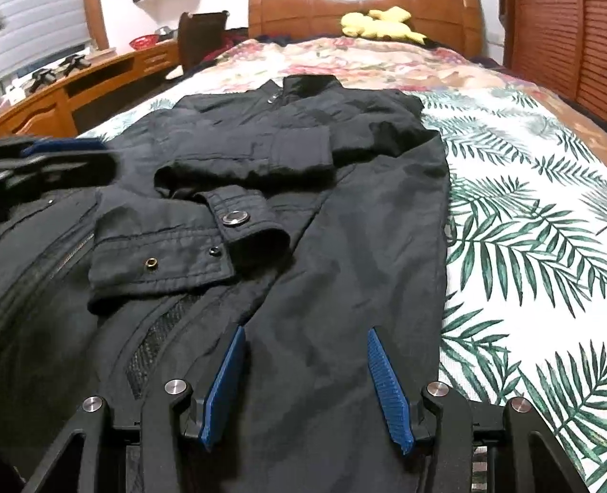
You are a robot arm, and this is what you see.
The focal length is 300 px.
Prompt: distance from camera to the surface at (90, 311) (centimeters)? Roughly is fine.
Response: 13 centimeters

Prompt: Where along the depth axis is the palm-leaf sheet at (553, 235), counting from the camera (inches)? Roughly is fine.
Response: 7 inches

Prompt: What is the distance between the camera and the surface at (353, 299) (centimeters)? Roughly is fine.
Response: 14 centimeters

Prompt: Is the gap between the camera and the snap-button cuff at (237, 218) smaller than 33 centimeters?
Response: yes

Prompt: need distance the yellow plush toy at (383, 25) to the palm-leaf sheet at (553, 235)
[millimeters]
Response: 1622 millimeters

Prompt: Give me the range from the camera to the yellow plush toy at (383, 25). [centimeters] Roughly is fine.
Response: 123 centimeters

